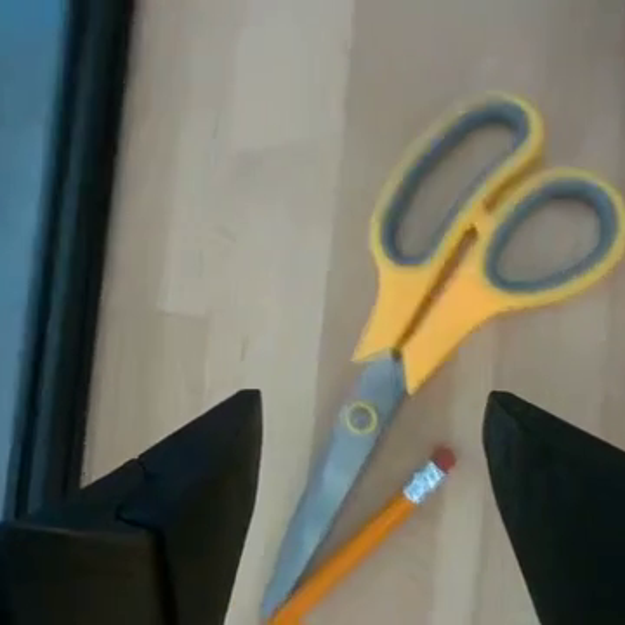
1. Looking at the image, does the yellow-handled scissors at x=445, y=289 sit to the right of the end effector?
yep
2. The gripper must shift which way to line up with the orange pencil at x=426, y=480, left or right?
right
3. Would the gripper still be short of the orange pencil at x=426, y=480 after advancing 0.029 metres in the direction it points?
yep
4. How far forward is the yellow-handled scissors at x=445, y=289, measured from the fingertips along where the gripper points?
7.9 centimetres.
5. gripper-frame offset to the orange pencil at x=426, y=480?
Right: 2.3 centimetres / down: 5.6 centimetres / forward: 5.6 centimetres.
